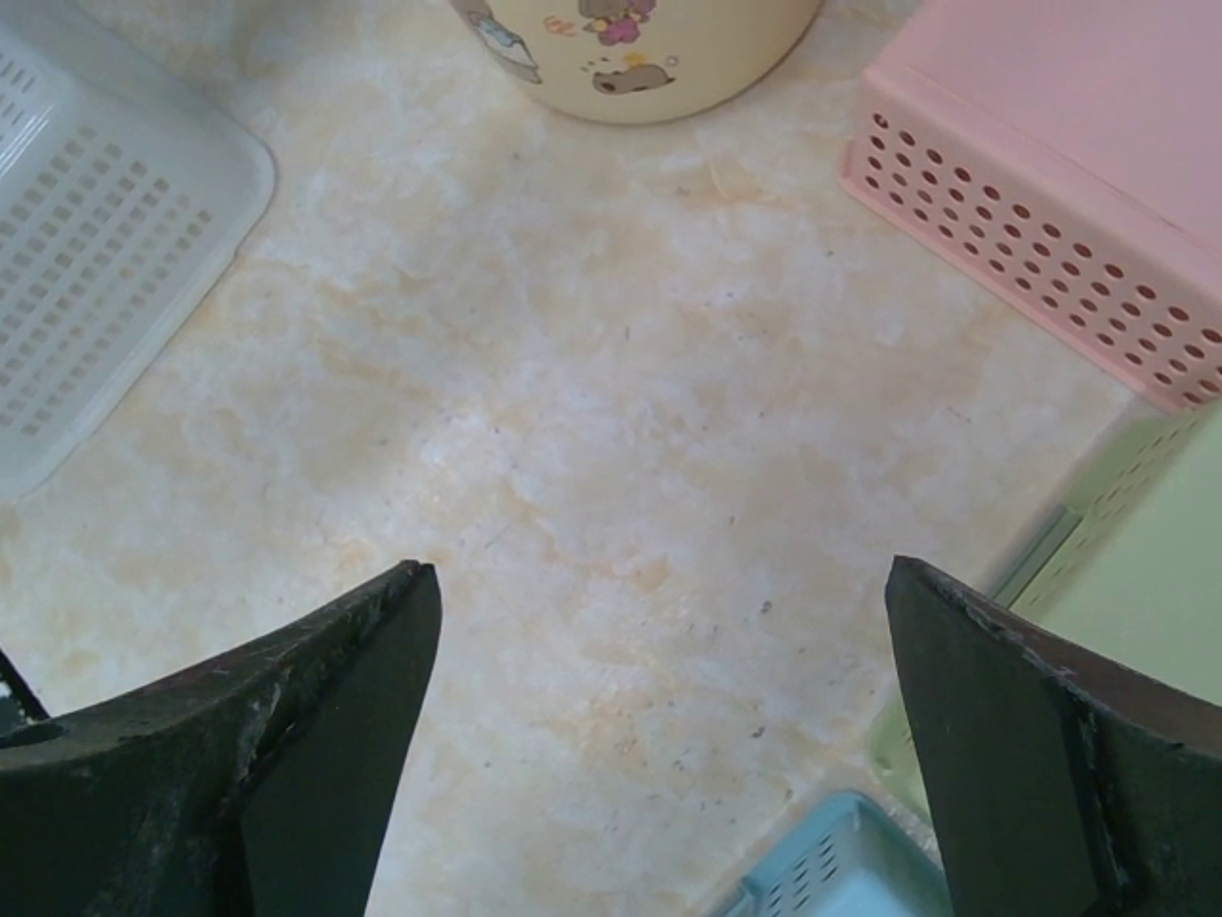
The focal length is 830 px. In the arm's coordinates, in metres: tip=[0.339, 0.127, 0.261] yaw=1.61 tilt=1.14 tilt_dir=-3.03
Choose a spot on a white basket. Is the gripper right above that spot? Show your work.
White basket: pixel (73, 190)
Spot straight below the gripper: (751, 646)
Error right in the picture: about -0.337 m
Error up in the picture: about 0.226 m
Picture right, in the arm's axes = (cos(yaw), sin(yaw)) = (cos(1.61), sin(1.61)) = (-0.039, 0.999)
Picture up, in the arm's axes = (-sin(yaw), cos(yaw)) = (-0.999, -0.039)
Move = error right * picture right + error up * picture up = -0.337 * (-0.039, 0.999) + 0.226 * (-0.999, -0.039) = (-0.213, -0.345) m
New position = tip + move = (0.339, 0.127) + (-0.213, -0.345) = (0.126, -0.218) m
Length of the move = sqrt((-0.213)^2 + (-0.345)^2) = 0.405 m
Lined up (within 0.02 m)? 0.405 >= 0.02, so no
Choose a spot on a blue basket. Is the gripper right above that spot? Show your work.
Blue basket: pixel (842, 870)
Spot straight below the gripper: (751, 646)
Error right in the picture: about 0.036 m
Error up in the picture: about -0.082 m
Picture right, in the arm's axes = (cos(yaw), sin(yaw)) = (cos(1.61), sin(1.61)) = (-0.039, 0.999)
Picture up, in the arm's axes = (-sin(yaw), cos(yaw)) = (-0.999, -0.039)
Move = error right * picture right + error up * picture up = 0.036 * (-0.039, 0.999) + (-0.082) * (-0.999, -0.039) = (0.081, 0.039) m
New position = tip + move = (0.339, 0.127) + (0.081, 0.039) = (0.420, 0.166) m
Length of the move = sqrt(0.081^2 + 0.039^2) = 0.090 m
Lined up (within 0.02 m)? 0.090 >= 0.02, so no
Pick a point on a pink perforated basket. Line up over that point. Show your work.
Pink perforated basket: pixel (1192, 167)
Spot straight below the gripper: (751, 646)
Error right in the picture: about 0.181 m
Error up in the picture: about 0.173 m
Picture right, in the arm's axes = (cos(yaw), sin(yaw)) = (cos(1.61), sin(1.61)) = (-0.039, 0.999)
Picture up, in the arm's axes = (-sin(yaw), cos(yaw)) = (-0.999, -0.039)
Move = error right * picture right + error up * picture up = 0.181 * (-0.039, 0.999) + 0.173 * (-0.999, -0.039) = (-0.180, 0.174) m
New position = tip + move = (0.339, 0.127) + (-0.180, 0.174) = (0.159, 0.301) m
Length of the move = sqrt((-0.180)^2 + 0.174^2) = 0.250 m
Lined up before moving (within 0.02 m)? 0.250 >= 0.02, so no
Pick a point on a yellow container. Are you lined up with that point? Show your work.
Yellow container: pixel (631, 62)
Spot straight below the gripper: (751, 646)
Error right in the picture: about -0.046 m
Error up in the picture: about 0.271 m
Picture right, in the arm's axes = (cos(yaw), sin(yaw)) = (cos(1.61), sin(1.61)) = (-0.039, 0.999)
Picture up, in the arm's axes = (-sin(yaw), cos(yaw)) = (-0.999, -0.039)
Move = error right * picture right + error up * picture up = -0.046 * (-0.039, 0.999) + 0.271 * (-0.999, -0.039) = (-0.269, -0.057) m
New position = tip + move = (0.339, 0.127) + (-0.269, -0.057) = (0.070, 0.070) m
Length of the move = sqrt((-0.269)^2 + (-0.057)^2) = 0.275 m
Lined up (within 0.02 m)? 0.275 >= 0.02, so no
